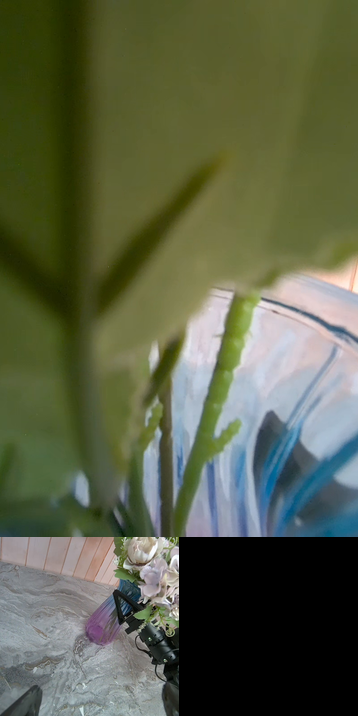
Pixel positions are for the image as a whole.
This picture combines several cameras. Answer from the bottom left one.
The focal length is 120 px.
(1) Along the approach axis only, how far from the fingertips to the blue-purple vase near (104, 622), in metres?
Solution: 0.258 metres.
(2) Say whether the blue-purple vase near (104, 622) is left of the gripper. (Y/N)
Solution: N.
